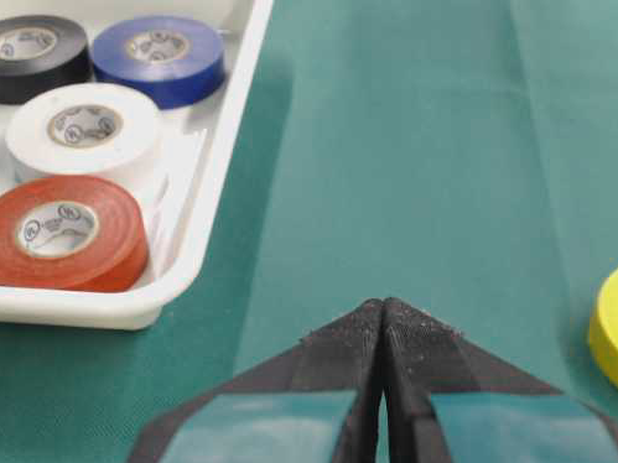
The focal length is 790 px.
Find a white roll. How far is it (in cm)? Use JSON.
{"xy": [92, 129], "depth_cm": 33.7}
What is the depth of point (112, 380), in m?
0.272
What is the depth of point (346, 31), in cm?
45.7
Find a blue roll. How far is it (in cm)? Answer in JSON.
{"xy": [164, 56], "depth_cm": 38.6}
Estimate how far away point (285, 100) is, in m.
0.402
